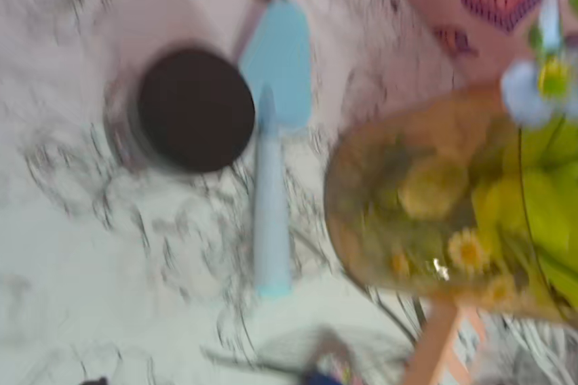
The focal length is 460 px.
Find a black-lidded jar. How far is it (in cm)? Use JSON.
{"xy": [180, 116], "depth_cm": 23.9}
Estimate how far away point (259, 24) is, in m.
0.34
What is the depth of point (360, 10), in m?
0.43
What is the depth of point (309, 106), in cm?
36.5
